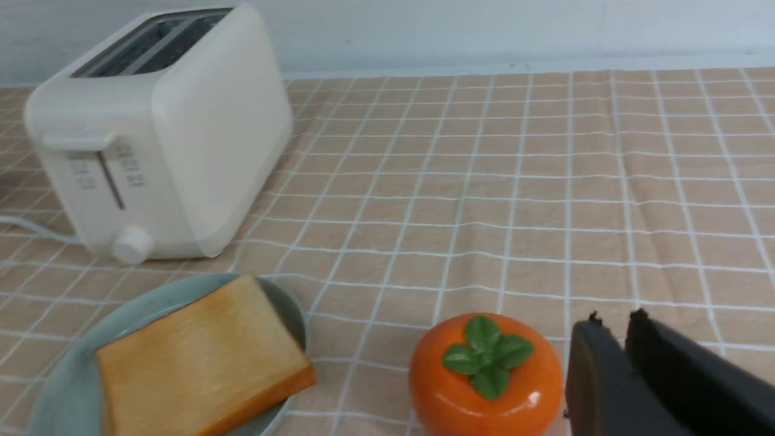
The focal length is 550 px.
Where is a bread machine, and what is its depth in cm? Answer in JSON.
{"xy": [157, 134], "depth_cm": 39.7}
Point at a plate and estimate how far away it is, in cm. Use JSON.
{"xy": [153, 296], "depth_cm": 44.0}
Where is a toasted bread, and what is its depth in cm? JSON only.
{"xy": [200, 358], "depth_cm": 36.2}
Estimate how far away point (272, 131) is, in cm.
56.3
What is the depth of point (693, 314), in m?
0.38
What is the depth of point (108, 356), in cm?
37.2
